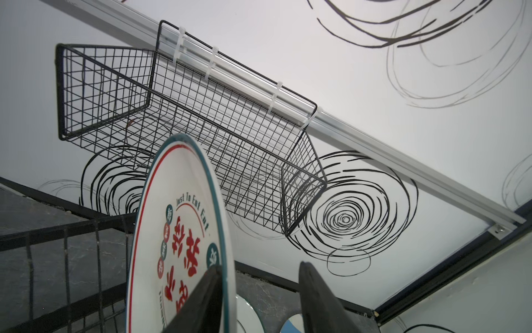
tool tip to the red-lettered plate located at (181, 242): 0.079m
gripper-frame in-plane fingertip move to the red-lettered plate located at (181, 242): 0.062m to the left, 0.026m down
